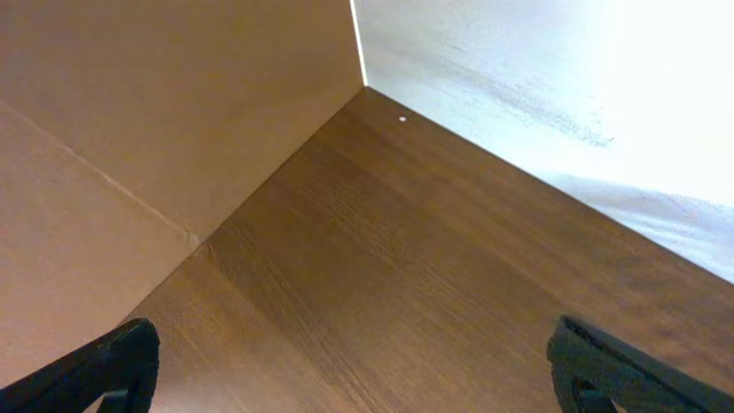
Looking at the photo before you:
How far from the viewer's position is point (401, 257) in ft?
1.821

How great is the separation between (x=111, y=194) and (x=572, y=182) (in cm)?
61.4

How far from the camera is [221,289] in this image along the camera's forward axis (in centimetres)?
56.7

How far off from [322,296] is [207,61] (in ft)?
1.130

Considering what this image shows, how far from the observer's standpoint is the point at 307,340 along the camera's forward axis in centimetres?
51.6

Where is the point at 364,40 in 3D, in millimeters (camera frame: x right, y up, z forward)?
(-9, 287, 635)

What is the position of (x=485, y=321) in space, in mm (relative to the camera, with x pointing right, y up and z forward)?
(155, -151, 497)

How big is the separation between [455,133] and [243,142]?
0.353 m

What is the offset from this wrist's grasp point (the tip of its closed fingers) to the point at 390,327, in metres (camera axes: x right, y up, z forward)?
(0.029, -0.129, 0.415)

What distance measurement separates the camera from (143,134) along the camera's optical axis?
434 millimetres

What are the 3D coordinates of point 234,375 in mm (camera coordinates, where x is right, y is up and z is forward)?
(-185, -228, 506)

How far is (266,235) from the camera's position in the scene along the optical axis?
1.971 feet

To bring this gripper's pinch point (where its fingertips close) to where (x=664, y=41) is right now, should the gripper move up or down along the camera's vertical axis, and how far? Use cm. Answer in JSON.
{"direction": "up", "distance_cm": 18.4}

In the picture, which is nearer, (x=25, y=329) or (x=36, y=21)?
(x=36, y=21)

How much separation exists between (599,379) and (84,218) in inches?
20.45

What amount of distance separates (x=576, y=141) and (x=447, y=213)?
0.659 ft

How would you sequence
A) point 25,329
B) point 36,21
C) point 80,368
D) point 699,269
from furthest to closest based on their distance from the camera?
point 699,269 > point 25,329 > point 36,21 > point 80,368

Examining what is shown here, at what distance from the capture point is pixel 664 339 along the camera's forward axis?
46.1 centimetres

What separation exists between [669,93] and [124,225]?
25.03 inches

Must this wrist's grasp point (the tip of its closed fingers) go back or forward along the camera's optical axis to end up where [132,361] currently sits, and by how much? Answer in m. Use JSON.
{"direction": "back", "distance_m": 0.017}

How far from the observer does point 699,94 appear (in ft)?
1.132

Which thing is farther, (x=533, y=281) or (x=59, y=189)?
(x=533, y=281)

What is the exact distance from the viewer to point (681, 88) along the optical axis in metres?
0.351

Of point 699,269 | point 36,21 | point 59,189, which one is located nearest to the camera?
point 36,21

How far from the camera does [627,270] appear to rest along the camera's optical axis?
1.657 ft

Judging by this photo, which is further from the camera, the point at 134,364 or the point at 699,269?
the point at 699,269

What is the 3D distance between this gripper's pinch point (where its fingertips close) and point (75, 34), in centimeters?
40.4
